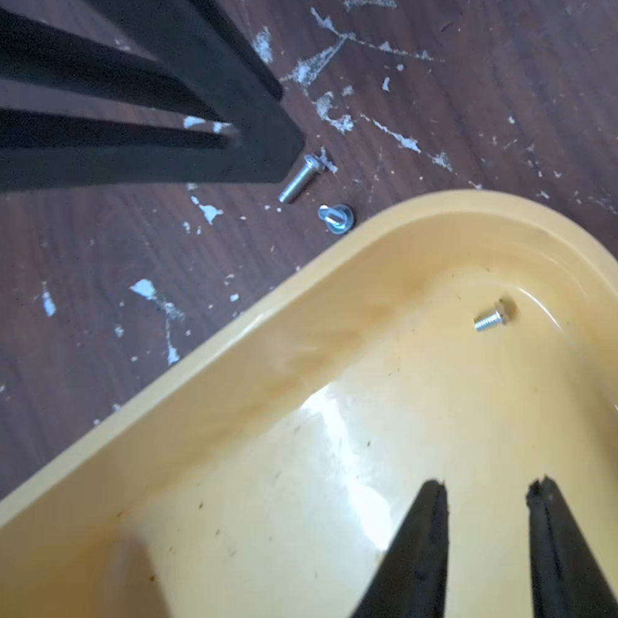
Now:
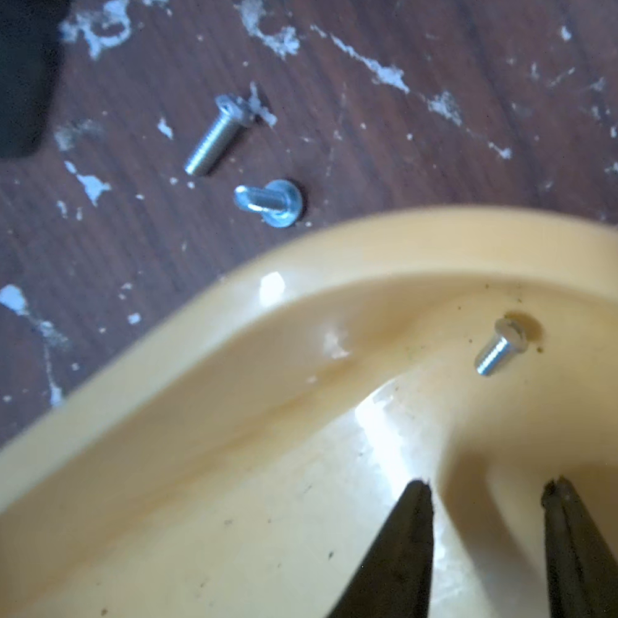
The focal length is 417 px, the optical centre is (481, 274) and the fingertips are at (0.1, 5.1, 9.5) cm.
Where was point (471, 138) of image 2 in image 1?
[458, 178]
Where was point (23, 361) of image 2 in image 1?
[149, 332]
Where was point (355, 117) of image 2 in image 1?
[387, 167]
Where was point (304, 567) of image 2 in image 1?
[351, 455]
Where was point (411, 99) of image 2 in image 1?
[422, 156]
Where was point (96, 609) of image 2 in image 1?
[195, 504]
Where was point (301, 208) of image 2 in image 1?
[353, 222]
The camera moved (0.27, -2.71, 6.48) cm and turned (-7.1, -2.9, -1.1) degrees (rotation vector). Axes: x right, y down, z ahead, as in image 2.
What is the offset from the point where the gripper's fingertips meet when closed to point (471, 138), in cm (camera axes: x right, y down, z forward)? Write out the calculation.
In image 1: (458, 178)
Lens distortion: small, but non-square pixels can throw off triangulation
Estimated depth ≈ 10.2 cm
Right of the camera ≈ -0.2 cm
Down from the camera ≈ -3.1 cm
Offset = (right, down, depth) - fingertips = (-0.2, -3.1, 10.2) - (0.1, 5.1, 9.5) = (-0.3, -8.2, 0.7) cm
Is that point where the fingertips would close? no
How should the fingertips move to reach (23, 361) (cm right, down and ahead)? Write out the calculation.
In image 1: (149, 332)
Lens distortion: small
With the camera's turn undone = (149, 332) rotated by (7.1, 2.9, 1.1) degrees = (184, 273)
Parallax in x = 184 - 23 = 161 px
Pixels from centre = 184 - 481 = -297 px
Depth = (focal length * move right - pixels from centre * move ahead) / parallax = (417 * 0.27 - (-297) * 6.48) / 161 = (112.59 - (-1924.56)) / 161 = 2037.15 / 161 = 12.7 cm
Right of the camera = (x - centre x) * depth / focal length = (23 - 481) * 12.7 / 417 = -13.9 cm
Down from the camera = (y - centre y) * depth / focal length = (361 - 274) * 12.7 / 417 = 2.6 cm
Offset = (right, down, depth) - fingertips = (-13.9, 2.6, 12.7) - (0.1, 5.1, 9.5) = (-14.0, -2.5, 3.2) cm
Is that point where the fingertips would close? no
